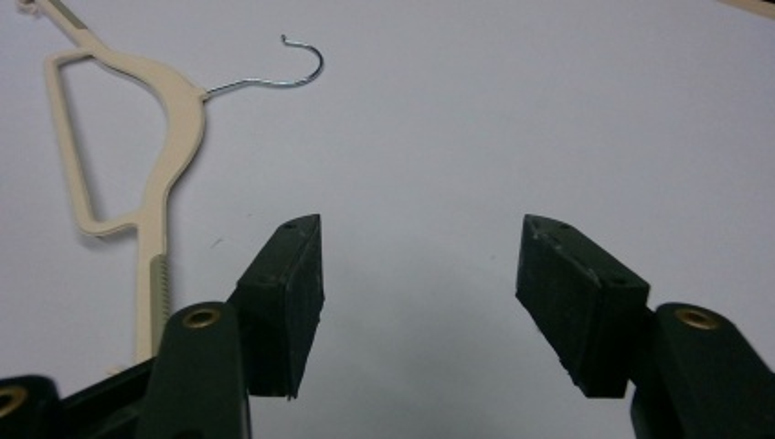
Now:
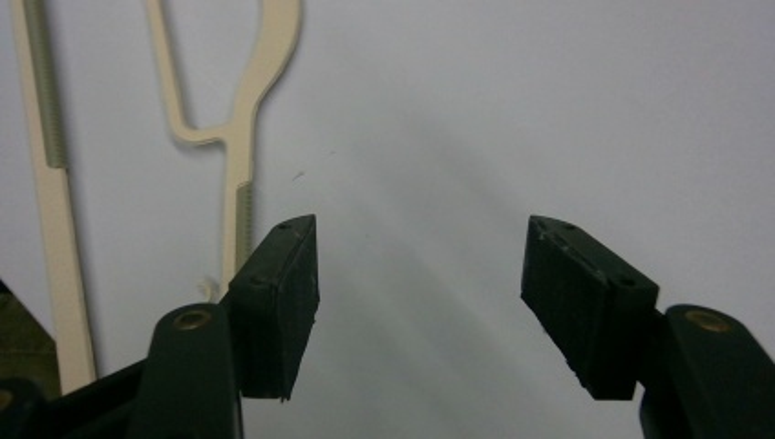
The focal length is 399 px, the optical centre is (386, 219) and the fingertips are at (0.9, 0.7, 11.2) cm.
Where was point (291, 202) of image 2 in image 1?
[211, 267]
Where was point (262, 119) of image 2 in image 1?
[174, 202]
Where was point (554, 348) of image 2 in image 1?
[547, 350]
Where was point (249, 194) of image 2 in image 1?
[164, 265]
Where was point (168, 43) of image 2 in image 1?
[77, 160]
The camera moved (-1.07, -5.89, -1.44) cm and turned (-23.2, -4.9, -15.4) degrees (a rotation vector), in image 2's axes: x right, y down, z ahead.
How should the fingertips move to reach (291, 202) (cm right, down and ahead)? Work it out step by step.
Match in image 1: (211, 267)
Lens distortion: small
Without the rotation = (211, 267) rotated by (23.2, 4.9, 15.4) degrees = (257, 59)
Disparity in y = 59 - 202 = -143 px
Pixels from centre = 59 - 219 = -160 px
Depth = (focal length · move down - pixels from centre · move ahead) / disparity = (399 · (-5.89) - (-160) · (-1.44)) / (-143) = (-2350.11 - 230.4) / (-143) = -2580.51 / (-143) = 18.0 cm
Right of the camera = (x - centre x) · depth / focal length = (291 - 386) · 18.0 / 399 = -4.3 cm
Down from the camera = (y - centre y) · depth / focal length = (202 - 219) · 18.0 / 399 = -0.8 cm
From the fingertips = (right, down, depth) - fingertips = (-4.3, -0.8, 18.0) - (0.9, 0.7, 11.2) = (-5.2, -1.5, 6.8) cm
Would the fingertips close on that exact spot? no
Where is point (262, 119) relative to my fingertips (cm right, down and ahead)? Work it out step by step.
Match in image 1: (174, 202)
Lens distortion: small
Without the rotation = (174, 202) rotated by (23.2, 4.9, 15.4) degrees = (227, -26)
Disparity in y = -26 - 119 = -145 px
Pixels from centre = -26 - 219 = -245 px
Depth = (focal length · move down - pixels from centre · move ahead) / disparity = (399 · (-5.89) - (-245) · (-1.44)) / (-145) = (-2350.11 - 352.8) / (-145) = -2702.91 / (-145) = 18.6 cm
Right of the camera = (x - centre x) · depth / focal length = (262 - 386) · 18.6 / 399 = -5.8 cm
Down from the camera = (y - centre y) · depth / focal length = (119 - 219) · 18.6 / 399 = -4.7 cm
From the fingertips = (right, down, depth) - fingertips = (-5.8, -4.7, 18.6) - (0.9, 0.7, 11.2) = (-6.7, -5.4, 7.4) cm
Would the fingertips close on that exact spot? no
